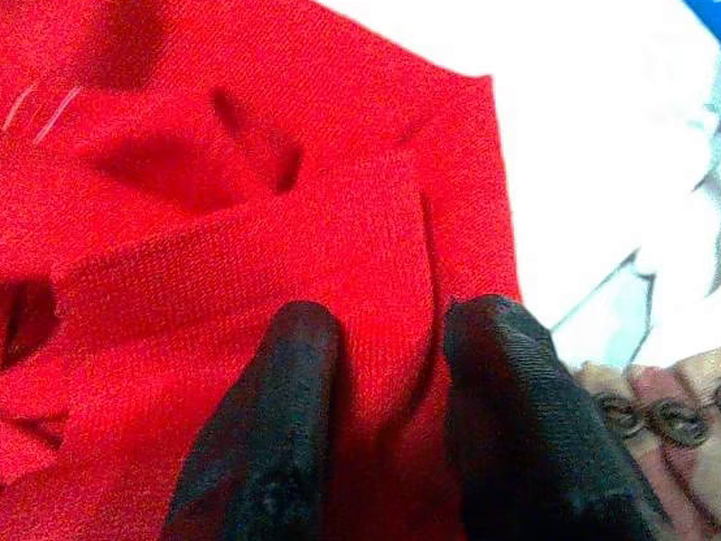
Q: How far into the scene is the surface at (216, 233), counting from the camera? No need to be exact. Answer in a sentence.
A: Seen from the camera, the surface at (216, 233) lies at a depth of 10 cm.
Q: Which one is closer to the lens, the surface at (242, 98) or the surface at (96, 479), in this image? Answer in a sentence.
A: Comparing the surface at (242, 98) with the surface at (96, 479), the nearer to the camera is the surface at (96, 479).
Q: Next, the distance between the surface at (216, 233) and the surface at (242, 98). No need to be exact. Answer in a sentence.
A: The estimated distance from the surface at (242, 98) to the surface at (216, 233) is 4 cm.
Q: Camera distance of the surface at (561, 182)? No need to be exact. Answer in a sentence.
A: Relative to the camera, the surface at (561, 182) sits at a depth of 16 cm.
